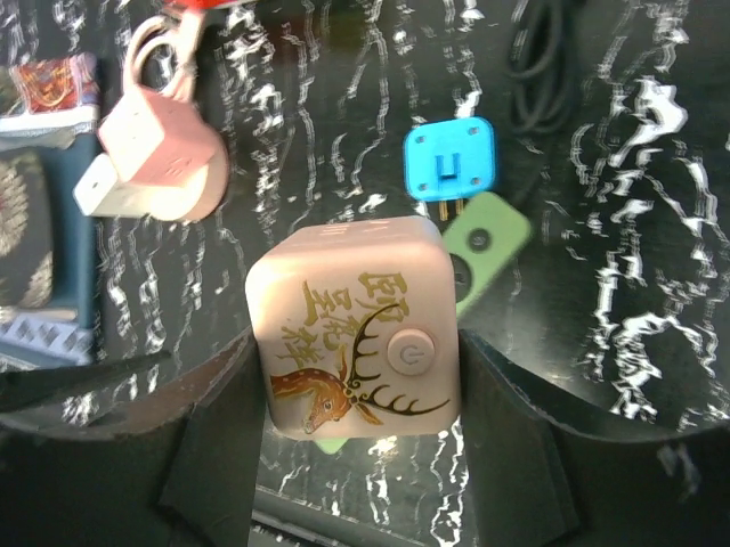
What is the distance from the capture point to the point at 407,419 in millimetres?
124

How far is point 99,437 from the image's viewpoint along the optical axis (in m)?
0.058

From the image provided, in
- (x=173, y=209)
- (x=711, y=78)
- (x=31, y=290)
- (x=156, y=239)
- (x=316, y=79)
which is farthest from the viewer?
(x=31, y=290)

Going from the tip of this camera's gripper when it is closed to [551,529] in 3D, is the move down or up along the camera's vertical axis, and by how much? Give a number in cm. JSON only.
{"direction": "down", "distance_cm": 2.2}

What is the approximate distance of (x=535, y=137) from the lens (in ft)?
1.038

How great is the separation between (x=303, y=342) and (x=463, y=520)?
0.312 m

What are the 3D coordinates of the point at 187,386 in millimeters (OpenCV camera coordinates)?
(-38, 23, 93)

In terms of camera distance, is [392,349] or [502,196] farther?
[502,196]

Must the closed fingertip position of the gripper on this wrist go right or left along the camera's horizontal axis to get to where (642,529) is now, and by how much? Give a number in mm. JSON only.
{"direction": "right", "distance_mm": 35}

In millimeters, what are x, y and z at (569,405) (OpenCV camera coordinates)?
(38, 24, 84)

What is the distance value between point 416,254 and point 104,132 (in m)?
0.375

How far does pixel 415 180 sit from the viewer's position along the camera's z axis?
1.114ft

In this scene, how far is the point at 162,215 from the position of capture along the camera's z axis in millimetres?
438

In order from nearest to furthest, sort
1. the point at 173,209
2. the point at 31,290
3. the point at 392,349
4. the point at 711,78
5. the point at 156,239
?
the point at 392,349, the point at 711,78, the point at 173,209, the point at 156,239, the point at 31,290

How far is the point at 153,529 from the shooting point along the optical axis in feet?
0.224

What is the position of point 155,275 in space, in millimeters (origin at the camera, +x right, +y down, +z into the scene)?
(-235, -3, 489)

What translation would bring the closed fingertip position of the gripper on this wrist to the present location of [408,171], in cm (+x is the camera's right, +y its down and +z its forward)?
(3.2, -10.1, 19.2)

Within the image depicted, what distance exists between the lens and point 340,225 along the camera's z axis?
0.520 feet

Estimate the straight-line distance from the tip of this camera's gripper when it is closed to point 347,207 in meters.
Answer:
0.248

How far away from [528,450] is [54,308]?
0.649 metres

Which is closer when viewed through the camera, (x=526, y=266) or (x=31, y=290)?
(x=526, y=266)

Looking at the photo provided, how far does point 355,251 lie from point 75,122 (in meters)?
0.554

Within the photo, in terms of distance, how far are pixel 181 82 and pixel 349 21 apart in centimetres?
18.2

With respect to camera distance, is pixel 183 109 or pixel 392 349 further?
pixel 183 109

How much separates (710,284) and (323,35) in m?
0.348

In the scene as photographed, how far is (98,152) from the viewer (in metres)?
0.511

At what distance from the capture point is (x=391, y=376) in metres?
0.121
